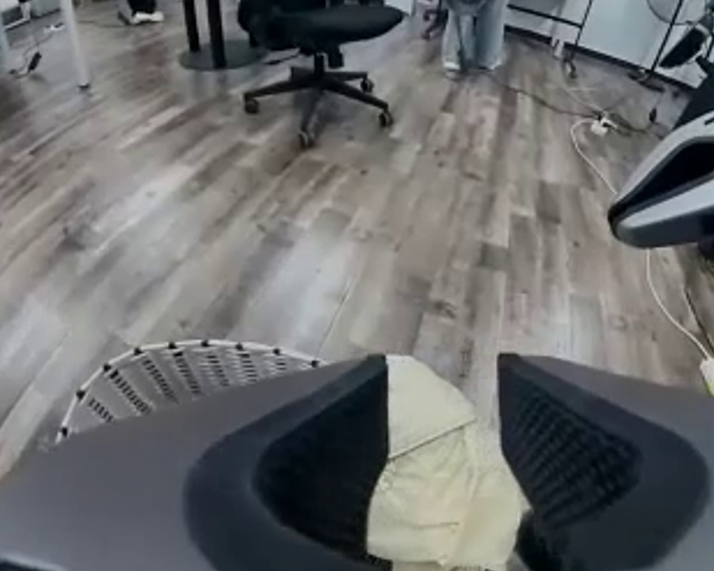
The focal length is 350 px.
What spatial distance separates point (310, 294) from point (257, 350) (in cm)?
52.9

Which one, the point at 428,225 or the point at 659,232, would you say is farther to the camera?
the point at 428,225

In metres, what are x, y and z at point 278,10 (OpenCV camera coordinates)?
(-0.334, -0.945, 1.007)

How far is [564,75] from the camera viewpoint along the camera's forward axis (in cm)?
203.6

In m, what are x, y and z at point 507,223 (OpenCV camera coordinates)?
(0.490, -0.193, 1.058)

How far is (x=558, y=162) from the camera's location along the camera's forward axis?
1284mm

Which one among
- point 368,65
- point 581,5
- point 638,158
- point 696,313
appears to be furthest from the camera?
point 581,5

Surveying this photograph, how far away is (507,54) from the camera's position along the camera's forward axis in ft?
7.288

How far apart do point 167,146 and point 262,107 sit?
46.0 centimetres

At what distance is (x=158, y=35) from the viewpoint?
211.4cm

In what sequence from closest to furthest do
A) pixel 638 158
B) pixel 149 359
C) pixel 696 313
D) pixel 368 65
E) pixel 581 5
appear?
pixel 149 359 → pixel 696 313 → pixel 638 158 → pixel 368 65 → pixel 581 5

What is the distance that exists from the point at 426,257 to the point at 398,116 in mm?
845

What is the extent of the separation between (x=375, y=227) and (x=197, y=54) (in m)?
1.825

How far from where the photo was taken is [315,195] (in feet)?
3.680

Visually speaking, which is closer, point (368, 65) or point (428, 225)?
point (428, 225)

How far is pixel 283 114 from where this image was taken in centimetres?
142.9

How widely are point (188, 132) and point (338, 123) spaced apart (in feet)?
2.066

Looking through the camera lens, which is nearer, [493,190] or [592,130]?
[493,190]

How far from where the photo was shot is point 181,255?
0.962 meters

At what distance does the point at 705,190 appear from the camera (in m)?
0.133

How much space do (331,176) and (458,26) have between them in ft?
4.831

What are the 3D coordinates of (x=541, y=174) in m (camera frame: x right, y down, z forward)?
(0.749, -0.434, 1.229)

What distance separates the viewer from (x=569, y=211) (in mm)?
1096
